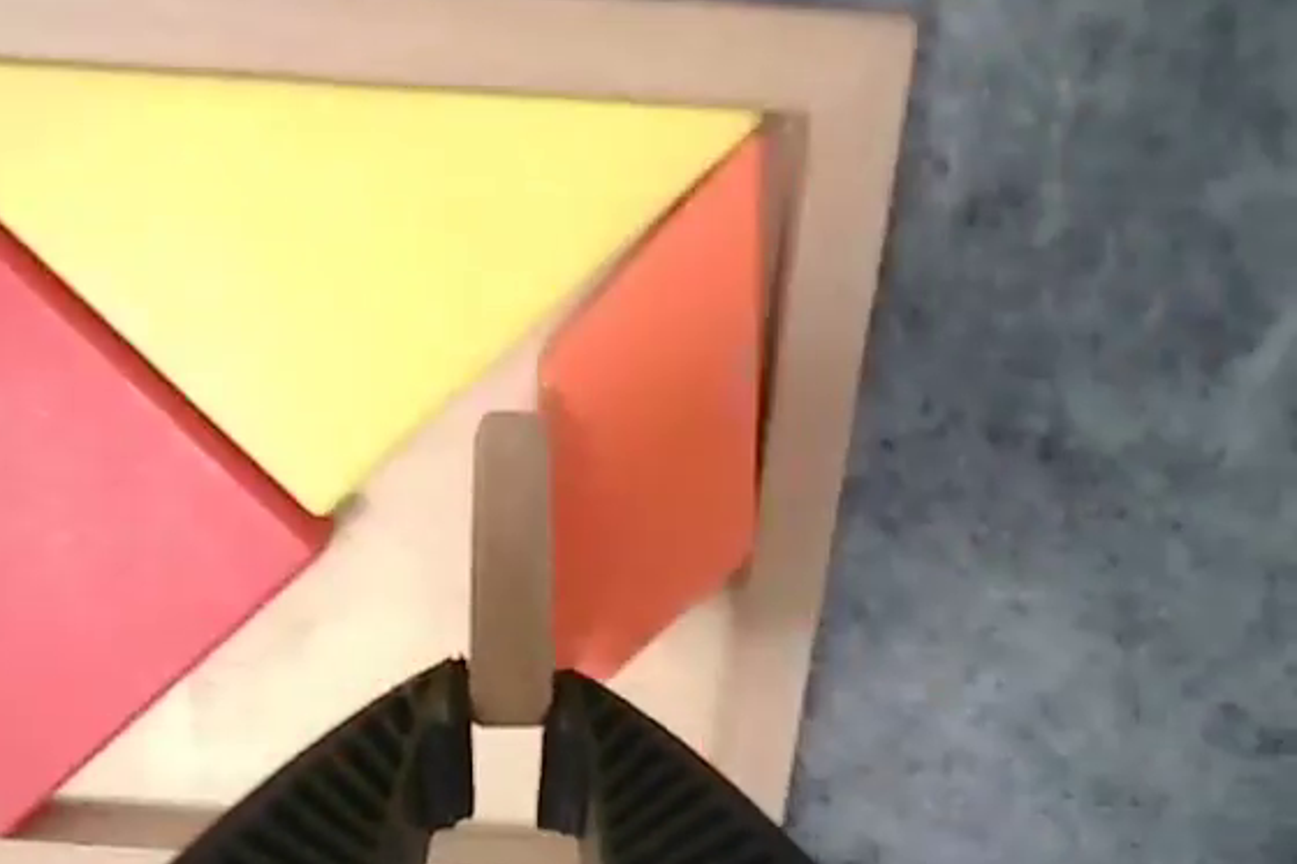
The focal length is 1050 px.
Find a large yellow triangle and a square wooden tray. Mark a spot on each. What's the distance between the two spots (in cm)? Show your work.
Large yellow triangle: at (299, 228), depth ~ 11.9 cm
Square wooden tray: at (834, 325), depth ~ 12.1 cm
Difference in the image plane ~ 6.2 cm
Depth difference = 12.1 - 11.9 = 0.2 cm
Straight-line distance = sqrt(difference in the image plane**2 + depth difference**2) = sqrt(6.2**2 + 0.2**2) = 6.2 cm
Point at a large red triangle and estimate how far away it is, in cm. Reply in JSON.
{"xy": [49, 485], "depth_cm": 13.1}
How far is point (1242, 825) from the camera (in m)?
0.152
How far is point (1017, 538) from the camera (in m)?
0.138
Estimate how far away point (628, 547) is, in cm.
13.1
